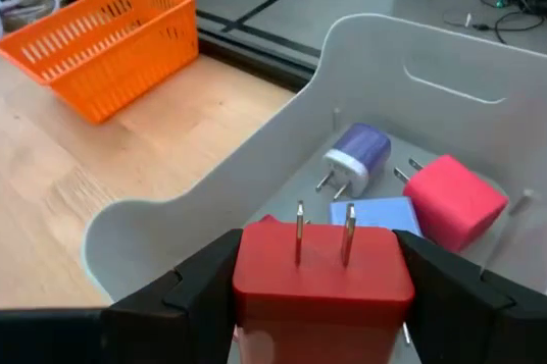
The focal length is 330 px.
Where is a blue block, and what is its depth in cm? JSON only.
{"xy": [388, 212], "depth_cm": 16.6}
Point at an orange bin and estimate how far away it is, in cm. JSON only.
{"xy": [93, 61], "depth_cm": 24.8}
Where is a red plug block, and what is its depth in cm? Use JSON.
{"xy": [458, 204], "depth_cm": 15.5}
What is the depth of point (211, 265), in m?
0.08
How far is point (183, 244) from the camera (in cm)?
16.8
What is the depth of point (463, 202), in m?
0.15
